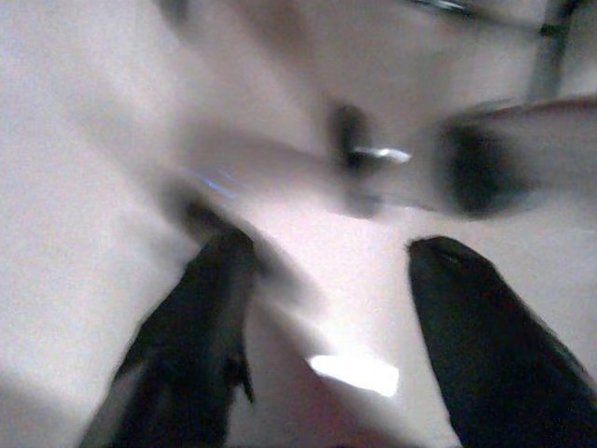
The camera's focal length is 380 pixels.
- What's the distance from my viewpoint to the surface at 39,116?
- The depth of the surface at 39,116 is 530 millimeters.
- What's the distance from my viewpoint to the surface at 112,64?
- The depth of the surface at 112,64 is 541 millimeters.
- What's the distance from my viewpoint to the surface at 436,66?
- The depth of the surface at 436,66 is 732 millimeters.
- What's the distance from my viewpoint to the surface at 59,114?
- The depth of the surface at 59,114 is 536 millimeters.
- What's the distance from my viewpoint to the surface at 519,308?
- The depth of the surface at 519,308 is 68 millimeters.
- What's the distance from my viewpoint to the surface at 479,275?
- The depth of the surface at 479,275 is 77 millimeters.
